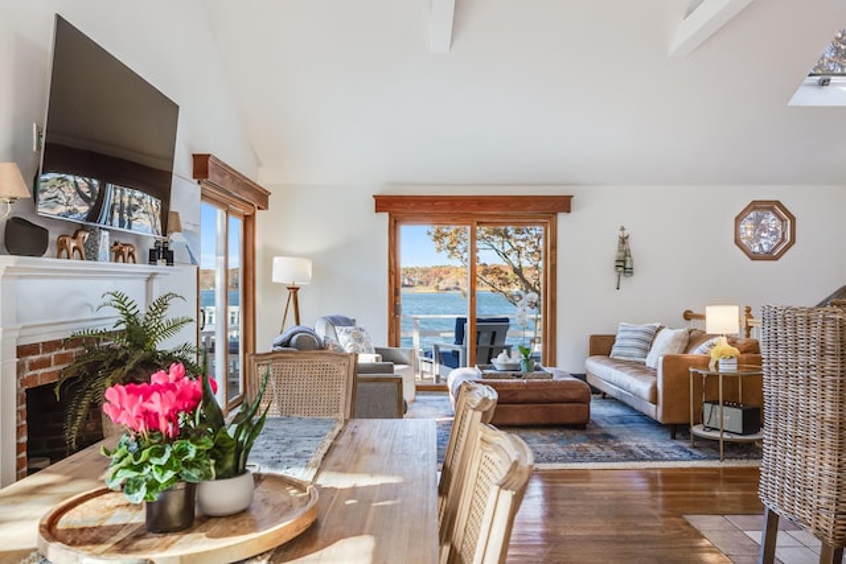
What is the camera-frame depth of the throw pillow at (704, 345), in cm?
539.8
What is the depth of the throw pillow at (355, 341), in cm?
600.4
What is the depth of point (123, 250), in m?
3.619
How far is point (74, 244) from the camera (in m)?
3.029
